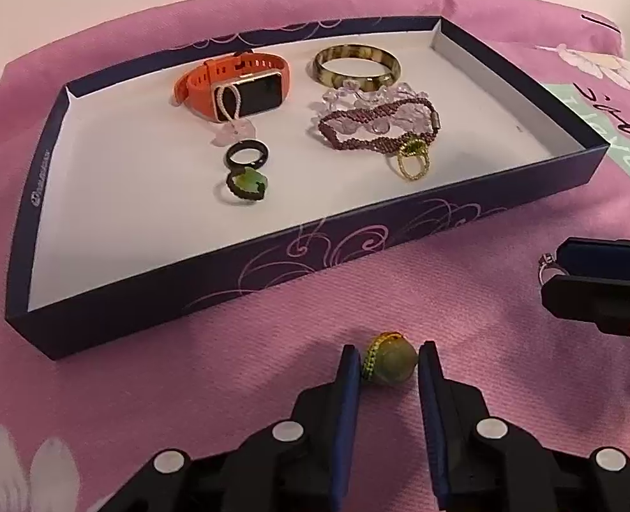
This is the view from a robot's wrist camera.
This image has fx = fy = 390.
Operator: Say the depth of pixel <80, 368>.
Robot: 0.129 metres
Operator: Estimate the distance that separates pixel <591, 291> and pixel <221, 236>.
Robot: 0.147 metres
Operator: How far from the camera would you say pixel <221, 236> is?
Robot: 0.166 metres
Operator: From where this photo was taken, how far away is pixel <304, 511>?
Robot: 0.068 metres
